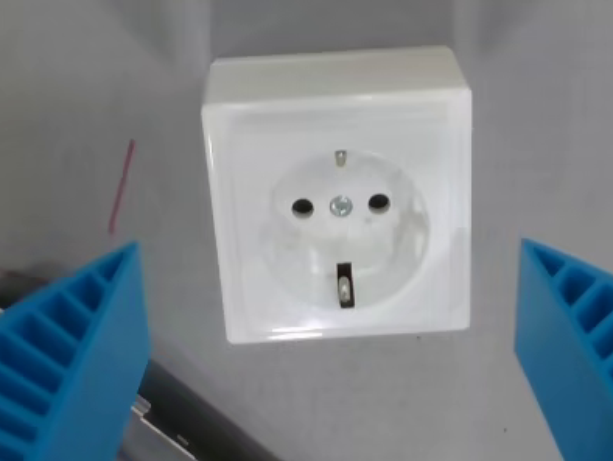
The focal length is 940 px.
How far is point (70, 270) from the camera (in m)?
0.276
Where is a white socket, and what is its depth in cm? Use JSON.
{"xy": [338, 151], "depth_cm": 21.3}
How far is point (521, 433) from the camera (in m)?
0.302
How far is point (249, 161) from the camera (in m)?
0.213
